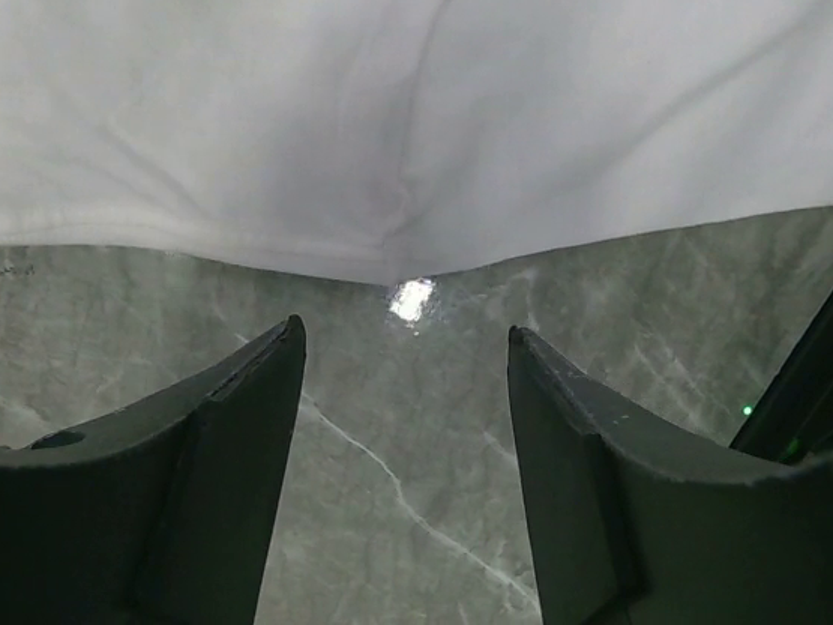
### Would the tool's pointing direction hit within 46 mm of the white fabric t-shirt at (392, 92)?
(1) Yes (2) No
(1)

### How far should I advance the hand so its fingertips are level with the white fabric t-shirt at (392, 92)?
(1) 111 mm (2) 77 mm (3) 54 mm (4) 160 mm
(2)

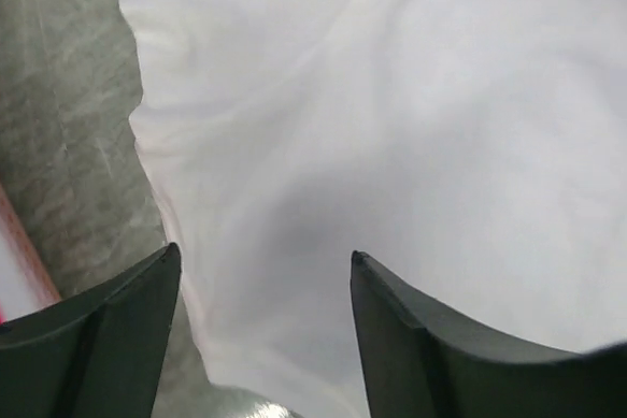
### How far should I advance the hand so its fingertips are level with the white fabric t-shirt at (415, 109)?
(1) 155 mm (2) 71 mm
(1)

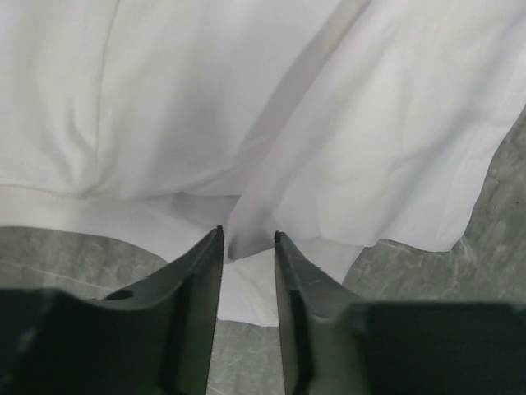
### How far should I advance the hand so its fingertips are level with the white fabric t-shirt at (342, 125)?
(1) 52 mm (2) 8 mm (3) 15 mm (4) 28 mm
(1)

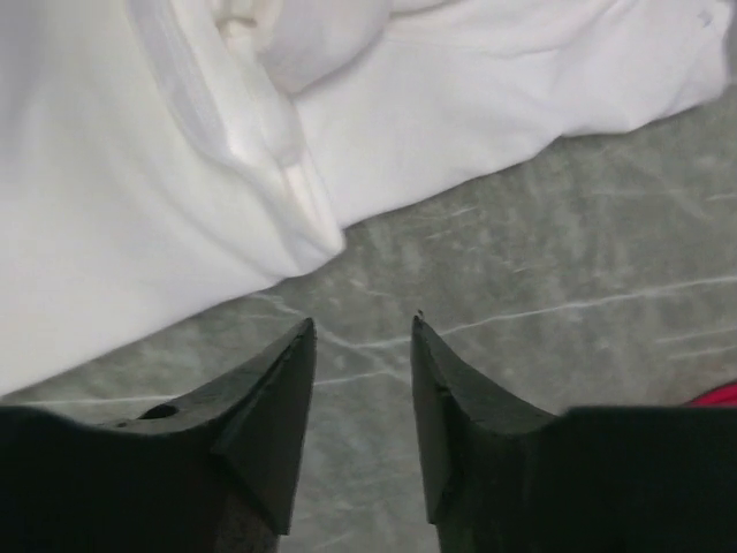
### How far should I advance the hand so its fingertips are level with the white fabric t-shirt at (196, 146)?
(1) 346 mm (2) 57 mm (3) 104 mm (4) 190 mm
(3)

